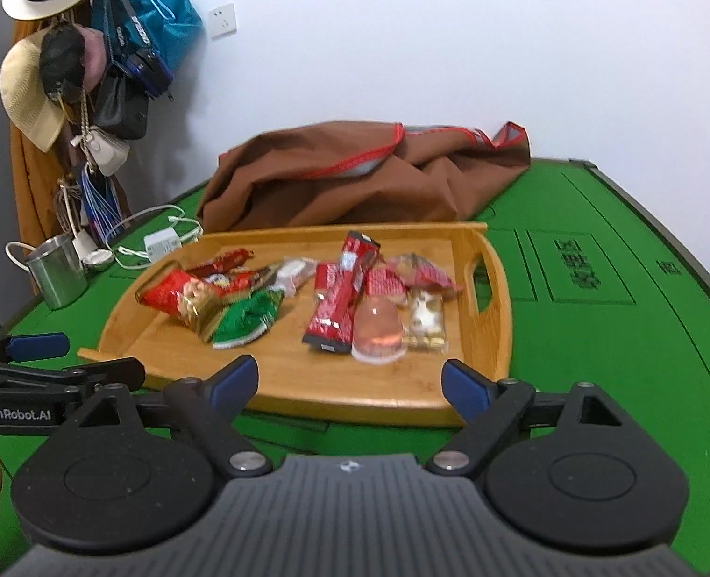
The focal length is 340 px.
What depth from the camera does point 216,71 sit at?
78.8 cm

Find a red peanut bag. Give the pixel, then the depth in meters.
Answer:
[178,299], 0.285 meters

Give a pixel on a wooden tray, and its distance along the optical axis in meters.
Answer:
[308,391], 0.204 meters

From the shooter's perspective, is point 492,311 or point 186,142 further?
point 186,142

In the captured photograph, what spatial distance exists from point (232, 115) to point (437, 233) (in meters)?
0.772

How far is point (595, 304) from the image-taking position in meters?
0.274

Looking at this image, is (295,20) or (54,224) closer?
(295,20)

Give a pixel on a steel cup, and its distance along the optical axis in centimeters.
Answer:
(58, 271), 37.3 centimeters

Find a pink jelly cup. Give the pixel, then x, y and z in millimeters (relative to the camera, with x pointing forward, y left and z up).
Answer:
(378, 331), at (241, -16, -29)

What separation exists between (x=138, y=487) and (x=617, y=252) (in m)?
0.476

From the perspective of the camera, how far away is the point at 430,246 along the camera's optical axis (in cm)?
37.8

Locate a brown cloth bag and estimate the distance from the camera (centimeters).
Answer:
[365, 180], 39.1 centimeters

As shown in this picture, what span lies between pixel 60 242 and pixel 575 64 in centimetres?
108.9

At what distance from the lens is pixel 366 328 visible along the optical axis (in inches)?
9.60

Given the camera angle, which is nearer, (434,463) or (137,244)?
(434,463)

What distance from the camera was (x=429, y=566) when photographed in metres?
0.034

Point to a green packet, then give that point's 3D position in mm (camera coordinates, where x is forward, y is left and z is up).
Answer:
[243,318], at (271, 90, -24)

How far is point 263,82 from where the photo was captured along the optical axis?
784 millimetres

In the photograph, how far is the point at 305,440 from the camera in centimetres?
20.5

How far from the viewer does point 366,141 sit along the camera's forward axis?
0.425 metres

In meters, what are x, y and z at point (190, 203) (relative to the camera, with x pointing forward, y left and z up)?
(0.722, 0.378, 0.193)

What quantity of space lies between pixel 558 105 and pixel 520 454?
859 millimetres

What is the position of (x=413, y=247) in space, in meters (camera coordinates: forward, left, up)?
(0.380, -0.064, 0.045)
